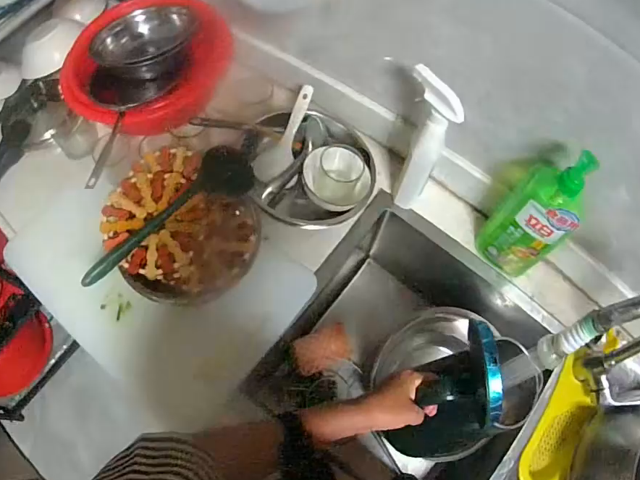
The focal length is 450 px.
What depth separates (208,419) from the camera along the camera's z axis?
0.58 m

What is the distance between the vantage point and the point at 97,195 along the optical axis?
702mm

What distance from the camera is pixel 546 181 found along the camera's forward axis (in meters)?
0.57

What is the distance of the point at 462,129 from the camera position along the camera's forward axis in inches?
24.96

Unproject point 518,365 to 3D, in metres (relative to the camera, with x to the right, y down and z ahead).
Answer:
(0.273, 0.166, 0.537)

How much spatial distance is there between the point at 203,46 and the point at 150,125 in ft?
0.58

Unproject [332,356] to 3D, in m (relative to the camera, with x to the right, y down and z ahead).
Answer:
(0.027, 0.209, 0.780)

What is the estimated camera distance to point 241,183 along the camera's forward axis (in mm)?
621

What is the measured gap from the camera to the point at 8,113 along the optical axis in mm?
722

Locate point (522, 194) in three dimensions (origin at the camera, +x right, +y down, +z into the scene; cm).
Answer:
(30.1, -6.2, 60.2)

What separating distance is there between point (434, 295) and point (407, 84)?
1.279 ft

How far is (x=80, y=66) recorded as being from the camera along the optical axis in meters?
0.67

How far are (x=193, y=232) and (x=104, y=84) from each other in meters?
0.34

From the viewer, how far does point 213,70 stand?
0.74 m

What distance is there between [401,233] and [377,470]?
443 millimetres

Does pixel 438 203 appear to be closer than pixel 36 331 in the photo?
Yes

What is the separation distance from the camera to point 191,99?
0.73 metres

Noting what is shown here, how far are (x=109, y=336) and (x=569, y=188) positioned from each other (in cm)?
68.5

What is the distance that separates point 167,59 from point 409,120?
0.44 meters
